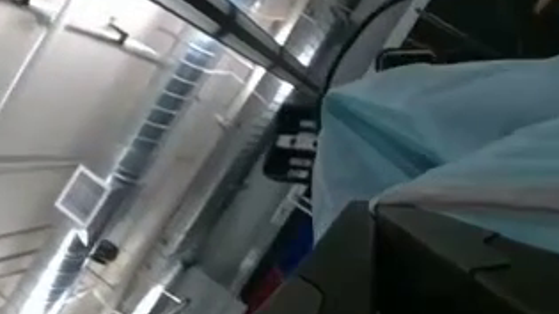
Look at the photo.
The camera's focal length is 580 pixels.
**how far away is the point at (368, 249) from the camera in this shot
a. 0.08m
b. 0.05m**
a

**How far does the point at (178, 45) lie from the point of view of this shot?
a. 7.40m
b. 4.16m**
b

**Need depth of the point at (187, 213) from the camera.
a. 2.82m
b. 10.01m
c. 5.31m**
c

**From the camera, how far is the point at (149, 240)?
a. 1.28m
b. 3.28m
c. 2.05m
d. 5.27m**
d

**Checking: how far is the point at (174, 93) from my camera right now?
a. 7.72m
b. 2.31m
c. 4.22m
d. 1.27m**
c

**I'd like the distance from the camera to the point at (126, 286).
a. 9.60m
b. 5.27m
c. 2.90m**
b

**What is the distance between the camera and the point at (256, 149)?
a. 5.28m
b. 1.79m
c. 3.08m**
a

